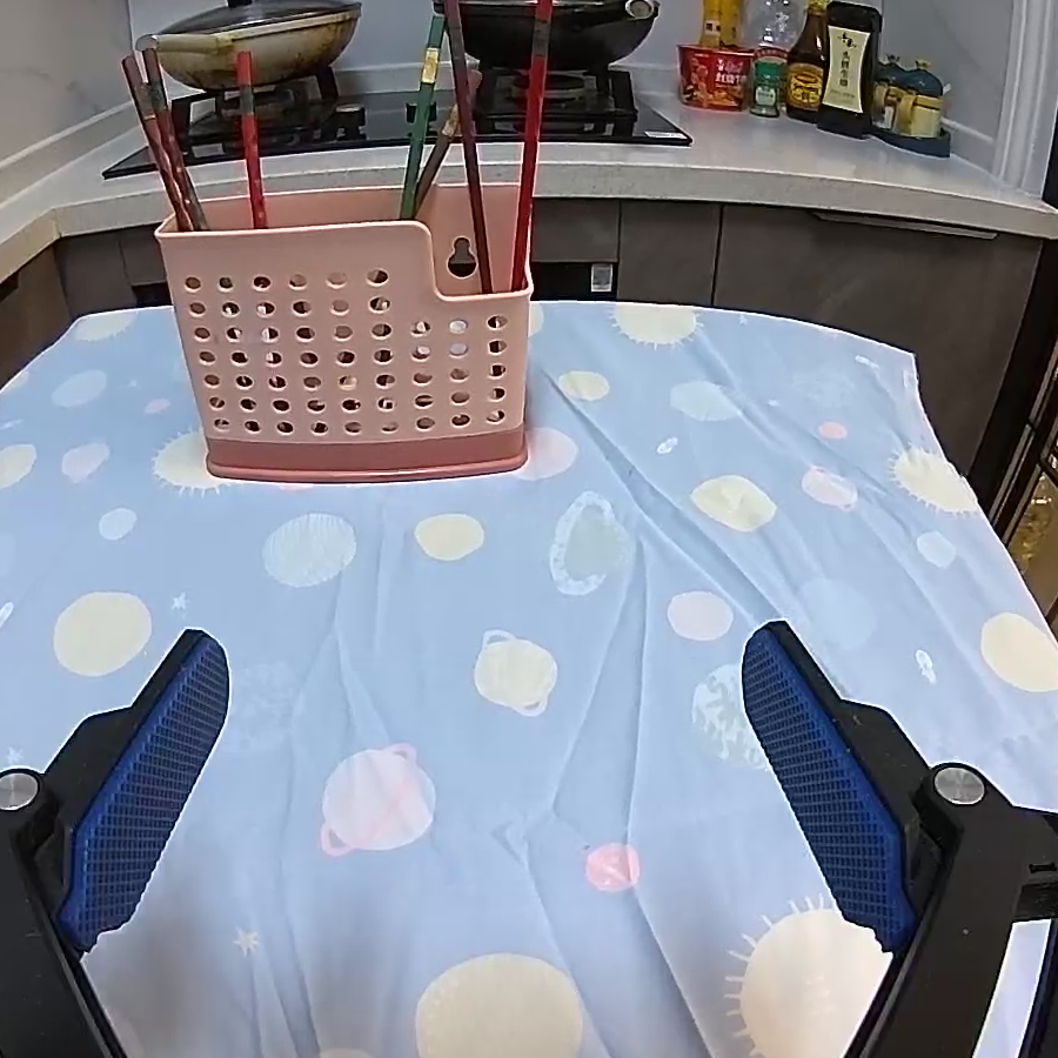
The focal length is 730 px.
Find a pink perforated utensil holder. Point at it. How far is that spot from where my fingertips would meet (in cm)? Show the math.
Where the fingertips would meet: at (493, 647), depth ≈ 12.9 cm
Pink perforated utensil holder: at (349, 348), depth ≈ 35.6 cm
Forward = object depth - fingertip depth = 35.6 - 12.9 = 22.7 cm
Right of the fingertips ≈ -6.9 cm
Down from the fingertips ≈ -8.5 cm
Straight-line distance = √(forward² + right² + down²) = √(22.7² + (-6.9)² + (-8.5)²) = 25.2 cm
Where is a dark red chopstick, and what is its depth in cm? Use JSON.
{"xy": [245, 66], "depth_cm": 34.1}
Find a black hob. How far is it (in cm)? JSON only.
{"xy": [584, 108], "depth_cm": 94.1}
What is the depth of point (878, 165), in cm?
83.0
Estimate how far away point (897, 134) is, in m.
0.95
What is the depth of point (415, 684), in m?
0.29
